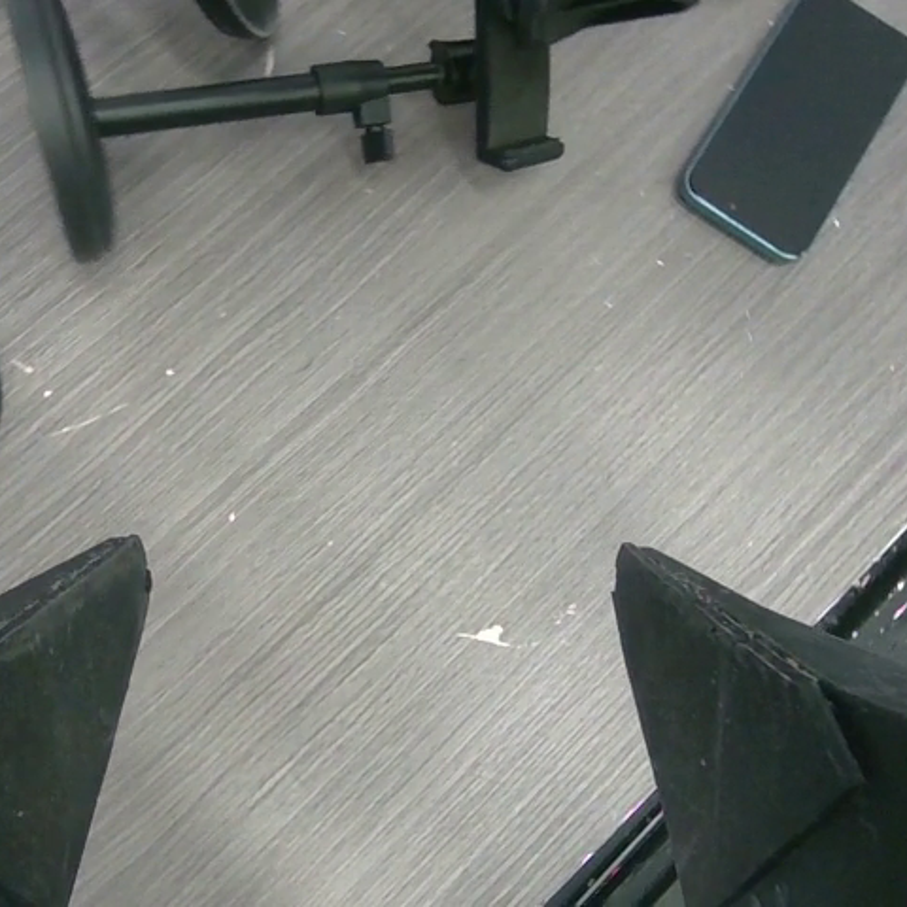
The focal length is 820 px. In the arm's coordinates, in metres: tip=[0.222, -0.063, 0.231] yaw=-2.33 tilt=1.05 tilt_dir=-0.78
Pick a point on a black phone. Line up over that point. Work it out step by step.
Black phone: at (771, 165)
Going straight down, the gripper lands at: (368, 583)
Gap right in the picture ≈ 0.200 m
Gap up in the picture ≈ 0.203 m
Picture right, in the arm's axes = (cos(yaw), sin(yaw)) = (cos(-2.33), sin(-2.33)) = (-0.688, -0.725)
Picture up, in the arm's axes = (-sin(yaw), cos(yaw)) = (0.725, -0.688)
Move = gap right × picture right + gap up × picture up = 0.200 × (-0.688, -0.725) + 0.203 × (0.725, -0.688) = (0.010, -0.285) m
Goal = tip + move = (0.222, -0.063) + (0.010, -0.285) = (0.232, -0.348) m
Length of the move = √(0.010² + (-0.285)²) = 0.285 m
Already lined up (within 0.02 m)? 0.285 ≥ 0.02, so no
